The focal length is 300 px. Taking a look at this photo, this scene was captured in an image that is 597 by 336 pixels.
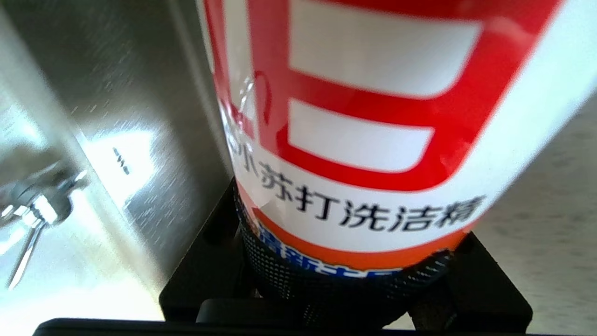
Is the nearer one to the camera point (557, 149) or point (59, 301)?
point (557, 149)

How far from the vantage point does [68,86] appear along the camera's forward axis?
371mm

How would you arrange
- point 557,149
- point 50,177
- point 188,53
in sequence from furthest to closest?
point 188,53 → point 50,177 → point 557,149

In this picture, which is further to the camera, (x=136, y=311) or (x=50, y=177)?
(x=136, y=311)

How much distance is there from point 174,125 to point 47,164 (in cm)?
17.3

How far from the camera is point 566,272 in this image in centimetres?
12.9

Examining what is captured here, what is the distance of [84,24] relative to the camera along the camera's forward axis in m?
0.375

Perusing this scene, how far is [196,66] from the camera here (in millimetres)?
500

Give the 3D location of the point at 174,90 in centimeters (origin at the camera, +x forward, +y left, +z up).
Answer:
(48.5, 19.9, 13.1)

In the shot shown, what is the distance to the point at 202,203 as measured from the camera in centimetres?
55.8

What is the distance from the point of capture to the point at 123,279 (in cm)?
55.4

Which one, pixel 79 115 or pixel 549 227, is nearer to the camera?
pixel 549 227

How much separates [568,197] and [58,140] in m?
0.494

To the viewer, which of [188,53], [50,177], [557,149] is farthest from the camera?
[188,53]

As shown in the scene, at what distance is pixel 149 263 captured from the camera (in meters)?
0.489

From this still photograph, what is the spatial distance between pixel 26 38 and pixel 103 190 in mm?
195

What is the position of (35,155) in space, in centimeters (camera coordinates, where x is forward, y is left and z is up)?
(39.0, 34.1, 2.2)

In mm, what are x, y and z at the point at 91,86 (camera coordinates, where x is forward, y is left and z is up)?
(391, 269, 112)

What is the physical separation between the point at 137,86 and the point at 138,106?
0.029m

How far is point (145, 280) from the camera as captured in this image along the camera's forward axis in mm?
506

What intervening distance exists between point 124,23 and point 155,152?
0.184 metres

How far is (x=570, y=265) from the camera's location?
5.02 inches

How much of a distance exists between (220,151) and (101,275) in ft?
0.967
